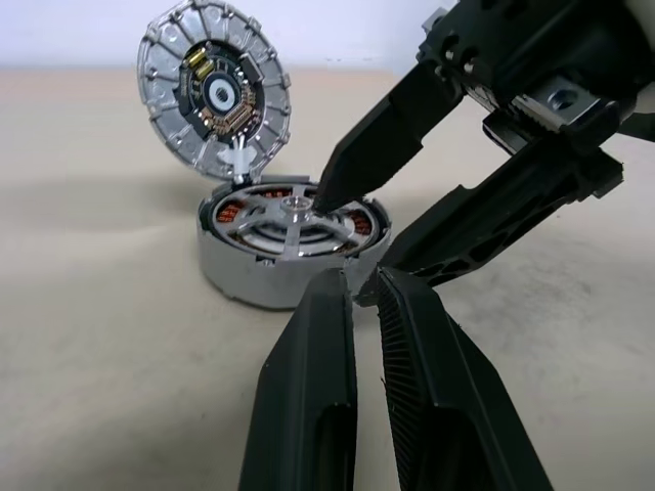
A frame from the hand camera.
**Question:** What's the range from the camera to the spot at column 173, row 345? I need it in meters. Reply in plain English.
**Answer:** 0.152 meters, roughly.

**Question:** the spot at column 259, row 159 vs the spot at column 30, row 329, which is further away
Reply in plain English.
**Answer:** The farther one is the spot at column 259, row 159.

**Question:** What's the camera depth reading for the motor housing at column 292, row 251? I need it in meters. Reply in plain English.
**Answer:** Around 0.172 meters.

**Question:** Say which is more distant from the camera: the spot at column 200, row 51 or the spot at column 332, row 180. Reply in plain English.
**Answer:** The spot at column 200, row 51, it's more distant.

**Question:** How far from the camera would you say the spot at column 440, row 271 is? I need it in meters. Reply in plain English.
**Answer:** 0.131 meters, roughly.

